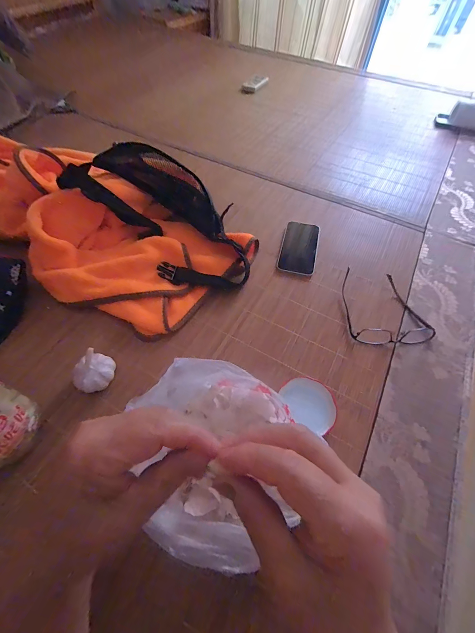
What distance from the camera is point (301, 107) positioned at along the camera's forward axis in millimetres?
987

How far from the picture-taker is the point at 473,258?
1.829ft

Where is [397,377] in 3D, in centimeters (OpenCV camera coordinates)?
(24.3, 9.3, 41.2)

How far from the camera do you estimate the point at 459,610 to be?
668 millimetres

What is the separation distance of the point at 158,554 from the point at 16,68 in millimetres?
1752

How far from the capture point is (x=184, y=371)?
348 millimetres

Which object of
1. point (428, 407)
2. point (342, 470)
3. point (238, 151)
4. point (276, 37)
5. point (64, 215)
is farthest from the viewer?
point (276, 37)

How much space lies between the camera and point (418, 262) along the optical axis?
1.806 ft

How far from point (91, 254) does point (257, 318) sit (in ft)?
1.122

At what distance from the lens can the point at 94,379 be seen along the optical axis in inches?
14.70

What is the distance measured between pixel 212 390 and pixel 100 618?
0.260 metres

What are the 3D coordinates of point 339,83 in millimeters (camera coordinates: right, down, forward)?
(426, -973, 1133)

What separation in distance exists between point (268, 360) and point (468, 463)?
842 mm

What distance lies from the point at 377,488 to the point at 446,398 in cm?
17.0

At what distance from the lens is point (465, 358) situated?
43.3 centimetres

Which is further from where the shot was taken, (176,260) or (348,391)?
(176,260)

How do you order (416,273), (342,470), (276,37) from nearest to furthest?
(342,470) → (416,273) → (276,37)

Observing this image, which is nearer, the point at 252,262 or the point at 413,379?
the point at 413,379

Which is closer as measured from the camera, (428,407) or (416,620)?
(416,620)

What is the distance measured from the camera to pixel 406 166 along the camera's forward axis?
754mm

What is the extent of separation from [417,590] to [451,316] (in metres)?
0.396

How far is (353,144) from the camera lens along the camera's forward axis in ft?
2.742

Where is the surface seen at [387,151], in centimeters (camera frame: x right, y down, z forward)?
(44.8, -49.5, 81.2)
